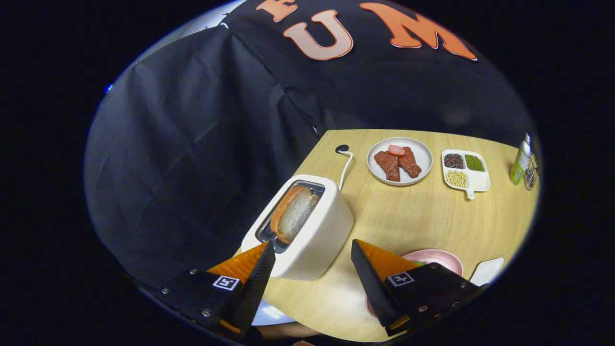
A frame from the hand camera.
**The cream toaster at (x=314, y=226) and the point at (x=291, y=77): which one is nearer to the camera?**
I'd say the cream toaster at (x=314, y=226).

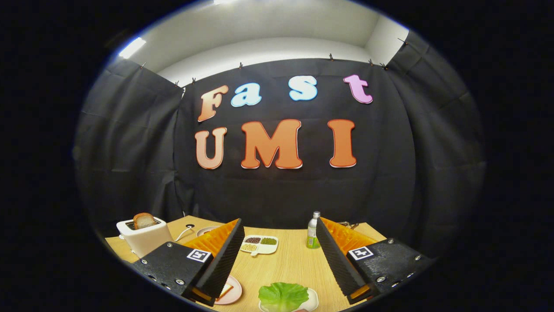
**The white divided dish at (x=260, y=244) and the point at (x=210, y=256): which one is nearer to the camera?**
I'd say the point at (x=210, y=256).

